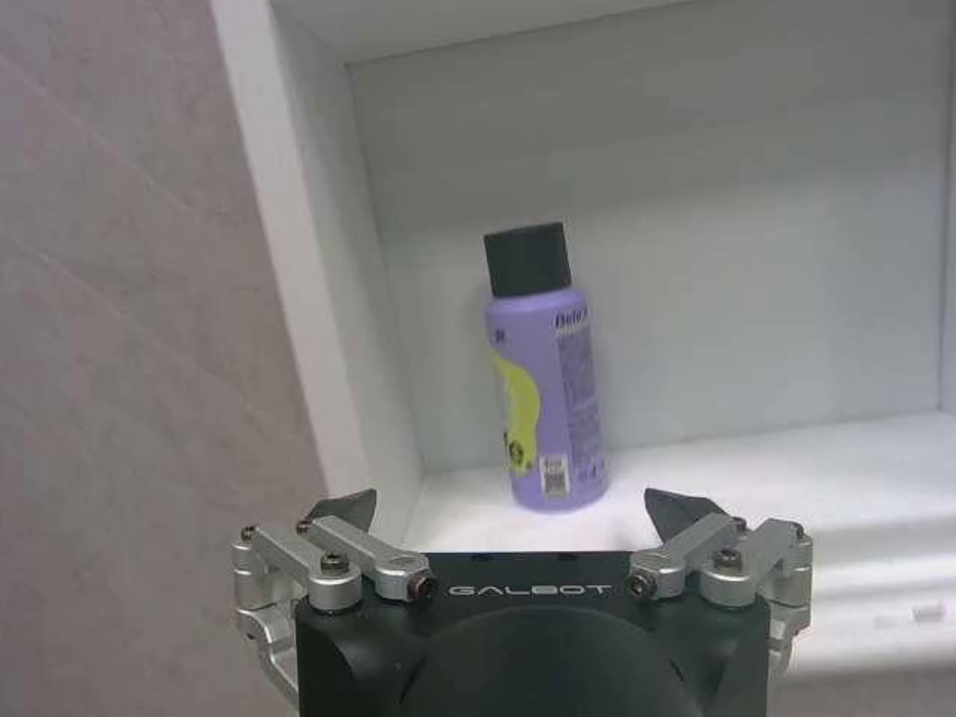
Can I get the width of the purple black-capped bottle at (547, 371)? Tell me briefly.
To fit around the purple black-capped bottle at (547, 371), the fingers should spread 4.1 cm.

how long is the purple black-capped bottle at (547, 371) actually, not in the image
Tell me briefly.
The longest side of the purple black-capped bottle at (547, 371) is approximately 12.2 cm.

